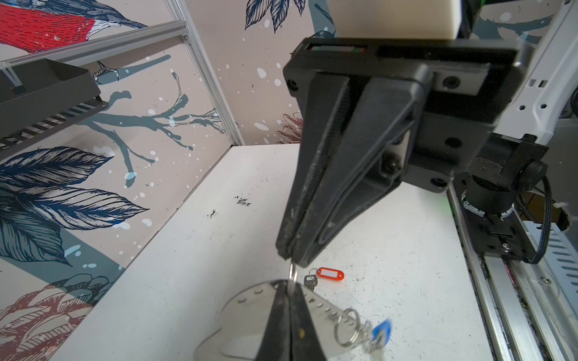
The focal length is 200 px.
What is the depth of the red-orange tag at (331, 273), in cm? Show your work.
Actual size ≈ 4.8 cm
Edge pixels: (317, 271), (344, 276)
Size in pixels = √((344 − 317)² + (276 − 271)²) = 27 px
Distance from the camera = focal length × actual size ÷ size in pixels = 200 × 4.8 ÷ 27 = 35.6 cm
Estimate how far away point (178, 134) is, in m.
0.685
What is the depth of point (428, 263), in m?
0.342
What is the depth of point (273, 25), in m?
0.584
